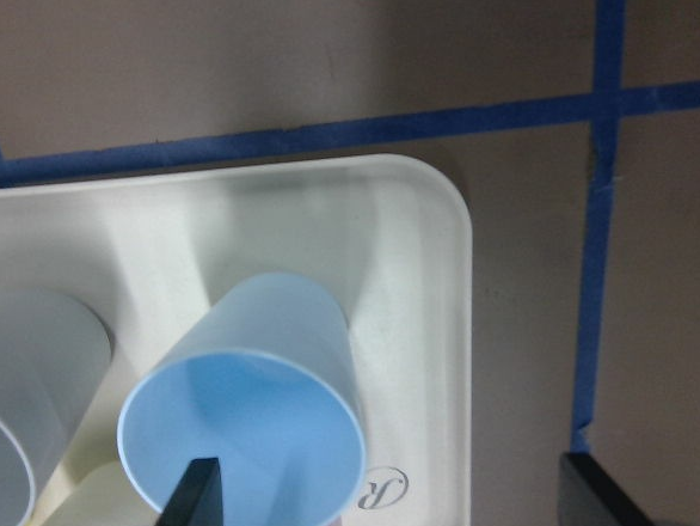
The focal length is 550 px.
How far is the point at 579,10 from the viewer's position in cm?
19.6

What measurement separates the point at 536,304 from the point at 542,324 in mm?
11

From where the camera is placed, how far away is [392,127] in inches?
8.38

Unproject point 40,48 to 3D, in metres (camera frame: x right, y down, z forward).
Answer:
(-0.115, -0.080, 0.205)

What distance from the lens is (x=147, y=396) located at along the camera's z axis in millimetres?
170

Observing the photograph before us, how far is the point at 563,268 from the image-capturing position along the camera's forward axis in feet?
0.77

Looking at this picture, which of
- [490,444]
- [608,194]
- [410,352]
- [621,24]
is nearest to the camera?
[621,24]

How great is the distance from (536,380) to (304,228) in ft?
0.42

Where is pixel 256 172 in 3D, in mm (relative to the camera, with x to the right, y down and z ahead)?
(-37, -35, 218)

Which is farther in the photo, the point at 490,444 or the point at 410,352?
the point at 490,444

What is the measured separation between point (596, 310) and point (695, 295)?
41mm

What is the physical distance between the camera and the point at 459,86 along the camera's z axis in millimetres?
207

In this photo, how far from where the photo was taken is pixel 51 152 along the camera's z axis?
0.22 meters

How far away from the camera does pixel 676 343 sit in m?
0.25

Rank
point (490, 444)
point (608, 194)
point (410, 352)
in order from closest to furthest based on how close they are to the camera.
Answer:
point (608, 194) → point (410, 352) → point (490, 444)

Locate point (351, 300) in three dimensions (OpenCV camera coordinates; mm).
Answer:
(1, 16, 239)

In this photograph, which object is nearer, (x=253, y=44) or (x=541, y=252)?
(x=253, y=44)

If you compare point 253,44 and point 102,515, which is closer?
point 253,44

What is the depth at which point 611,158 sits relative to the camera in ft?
0.71

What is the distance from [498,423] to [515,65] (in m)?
0.16

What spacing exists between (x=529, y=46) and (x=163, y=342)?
194 millimetres

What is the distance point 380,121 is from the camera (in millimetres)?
212

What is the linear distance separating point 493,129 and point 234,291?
0.12 m
